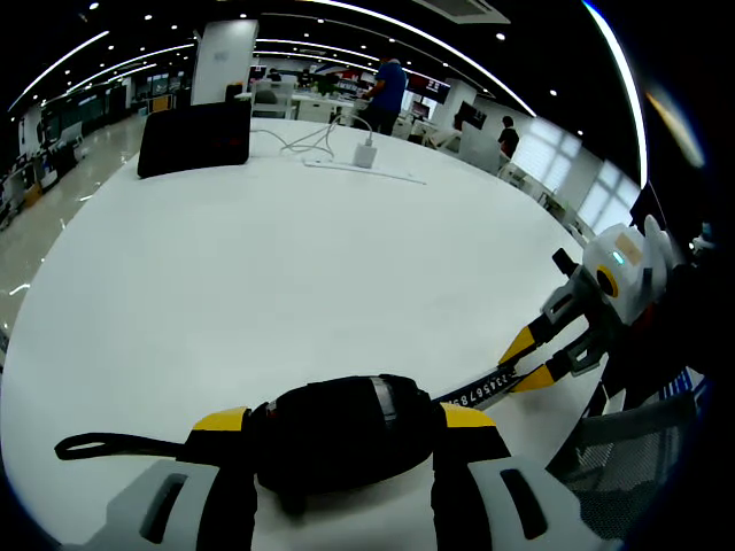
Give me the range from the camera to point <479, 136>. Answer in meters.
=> 1.358 meters
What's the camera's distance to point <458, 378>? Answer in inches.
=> 7.5 inches
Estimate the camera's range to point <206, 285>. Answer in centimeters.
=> 18.6 centimeters
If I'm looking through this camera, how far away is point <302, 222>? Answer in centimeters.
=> 28.4 centimeters
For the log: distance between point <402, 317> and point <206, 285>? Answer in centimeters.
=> 18.0 centimeters
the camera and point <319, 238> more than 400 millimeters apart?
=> No
